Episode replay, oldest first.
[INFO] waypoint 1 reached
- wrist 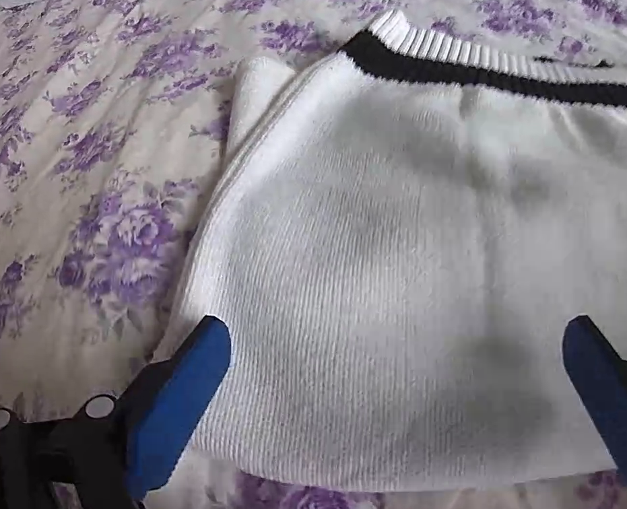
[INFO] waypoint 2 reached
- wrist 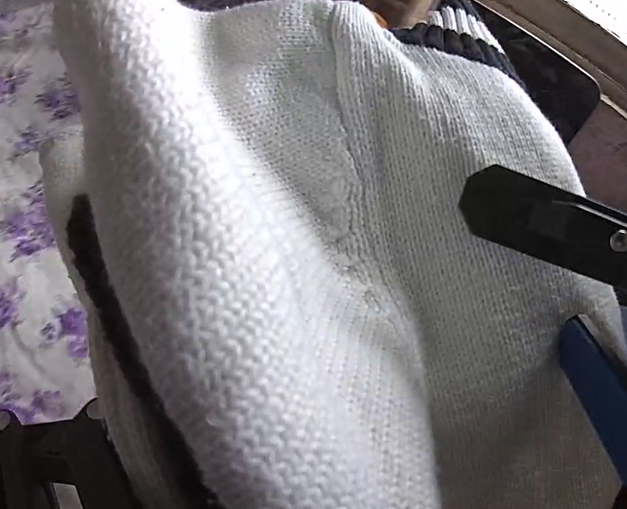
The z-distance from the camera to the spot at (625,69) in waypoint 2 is 21 inches.
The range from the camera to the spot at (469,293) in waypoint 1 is 5 inches.
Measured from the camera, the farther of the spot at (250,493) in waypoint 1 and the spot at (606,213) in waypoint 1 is the spot at (606,213) in waypoint 1.
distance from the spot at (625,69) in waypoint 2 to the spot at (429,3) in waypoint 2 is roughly 16 inches
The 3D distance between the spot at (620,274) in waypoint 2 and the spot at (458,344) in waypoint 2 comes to 2 inches.
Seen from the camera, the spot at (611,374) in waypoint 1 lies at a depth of 3 inches.
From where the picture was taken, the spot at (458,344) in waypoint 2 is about 4 inches away.
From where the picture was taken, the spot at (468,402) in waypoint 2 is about 4 inches away.
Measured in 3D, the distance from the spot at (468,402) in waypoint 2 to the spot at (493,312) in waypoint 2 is 1 inch.
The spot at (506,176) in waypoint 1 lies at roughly 6 inches from the camera.
